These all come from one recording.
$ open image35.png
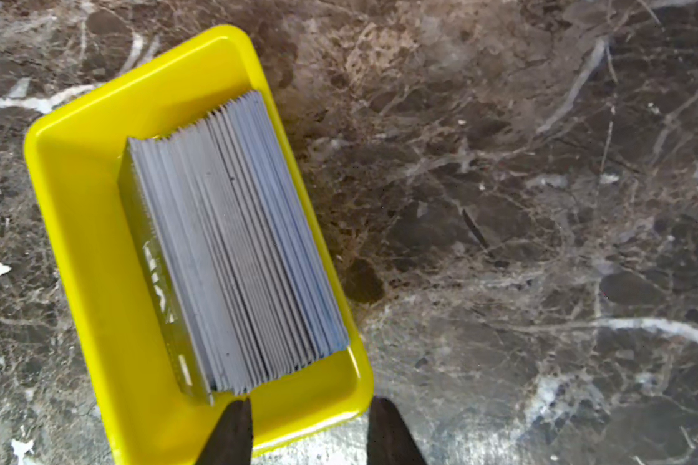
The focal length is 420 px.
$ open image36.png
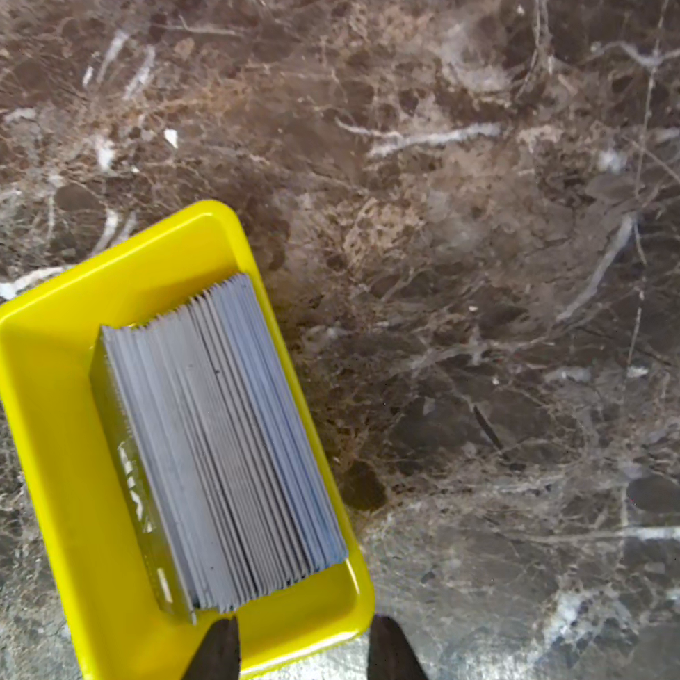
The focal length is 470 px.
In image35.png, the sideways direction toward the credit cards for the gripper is left.
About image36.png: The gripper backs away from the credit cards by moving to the right.
